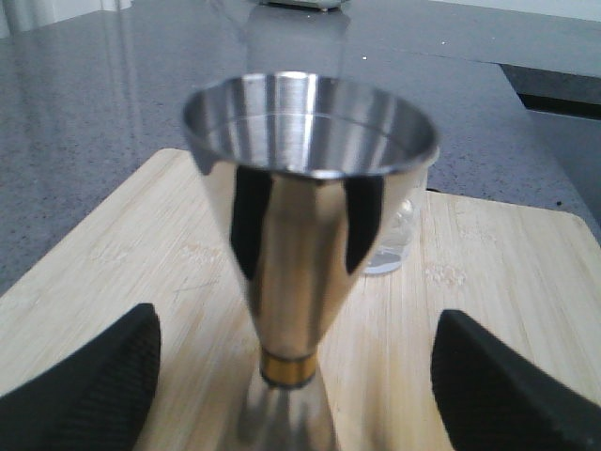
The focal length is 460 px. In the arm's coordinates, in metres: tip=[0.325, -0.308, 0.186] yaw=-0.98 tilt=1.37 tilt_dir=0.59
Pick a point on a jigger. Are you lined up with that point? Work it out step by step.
Jigger: pixel (310, 159)
Spot straight below the gripper: (296, 384)
Offset right in the picture ≈ 0.000 m
Offset up in the picture ≈ 0.013 m
Picture right, in the arm's axes = (cos(yaw), sin(yaw)) = (cos(-0.98), sin(-0.98)) = (0.557, -0.830)
Picture up, in the arm's axes = (-sin(yaw), cos(yaw)) = (0.830, 0.557)
Move = offset right × picture right + offset up × picture up = 0.000 × (0.557, -0.830) + 0.013 × (0.830, 0.557) = (0.011, 0.007) m
Goal = tip + move = (0.325, -0.308) + (0.011, 0.007) = (0.336, -0.301) m
Length of the move = √(0.011² + 0.007²) = 0.013 m
Lined up (within 0.02 m)? 0.013 < 0.02, so yes
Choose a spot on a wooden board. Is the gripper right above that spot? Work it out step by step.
Wooden board: pixel (518, 267)
Spot straight below the gripper: (296, 384)
Offset right in the picture ≈ 0.117 m
Offset up in the picture ≈ 0.108 m
Picture right, in the arm's axes = (cos(yaw), sin(yaw)) = (cos(-0.98), sin(-0.98)) = (0.557, -0.830)
Picture up, in the arm's axes = (-sin(yaw), cos(yaw)) = (0.830, 0.557)
Move = offset right × picture right + offset up × picture up = 0.117 × (0.557, -0.830) + 0.108 × (0.830, 0.557) = (0.155, -0.037) m
Goal = tip + move = (0.325, -0.308) + (0.155, -0.037) = (0.480, -0.345) m
Length of the move = √(0.155² + (-0.037)²) = 0.159 m
Lined up (within 0.02 m)? 0.159 ≥ 0.02, so no
